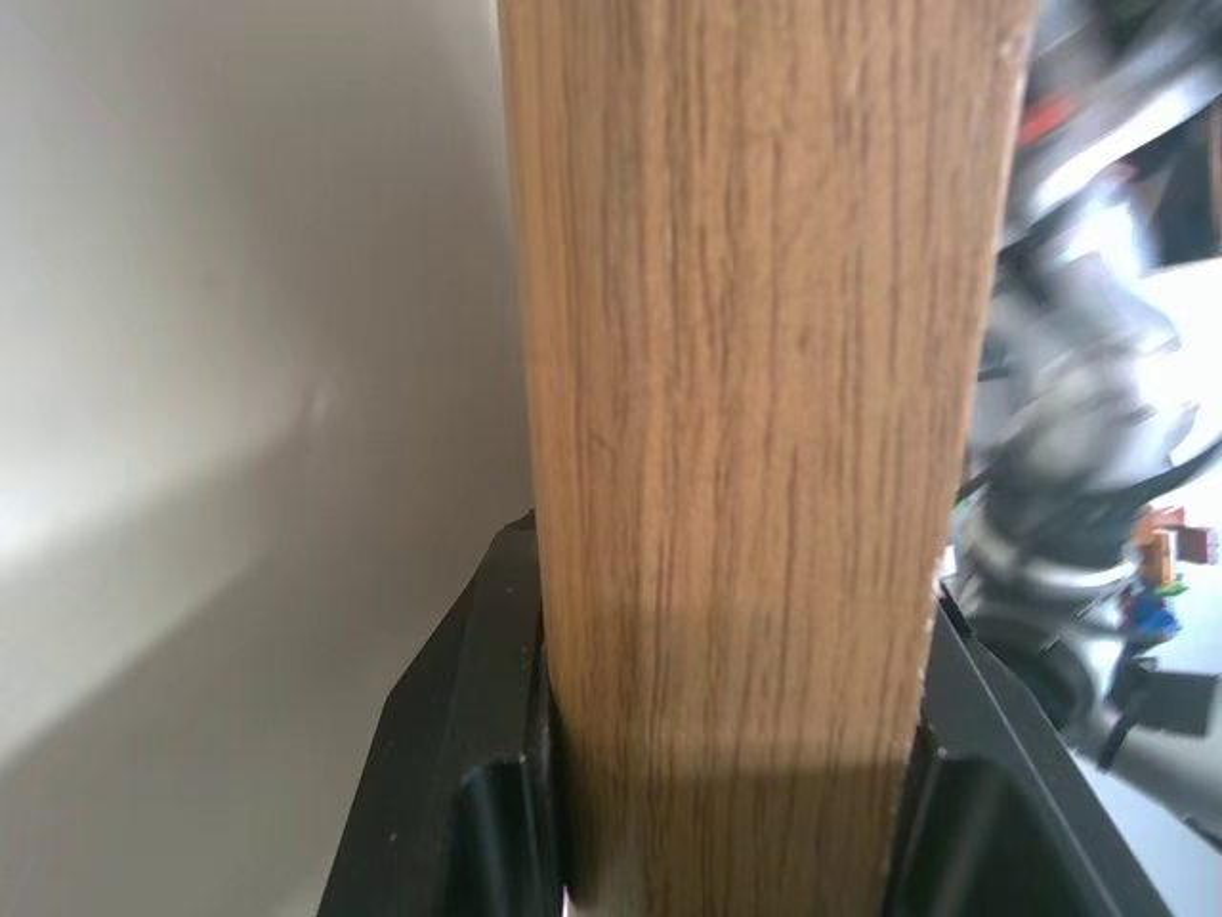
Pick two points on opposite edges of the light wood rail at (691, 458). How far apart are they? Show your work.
True size ≈ 3.0 cm
Opposite edges: (531, 458), (961, 458)
Apparent size = 961 − 531 = 430 px
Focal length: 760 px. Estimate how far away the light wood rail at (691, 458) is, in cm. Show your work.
Distance from the camera = focal length × true size ÷ apparent size = 760 × 3.0 ÷ 430 = 5.3 cm
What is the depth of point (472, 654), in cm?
6.6
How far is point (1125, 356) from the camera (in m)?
0.25
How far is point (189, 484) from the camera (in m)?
0.08
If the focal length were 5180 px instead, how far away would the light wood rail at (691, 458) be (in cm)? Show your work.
Distance from the camera = focal length × true size ÷ apparent size = 5180 × 3.0 ÷ 430 = 36.1 cm
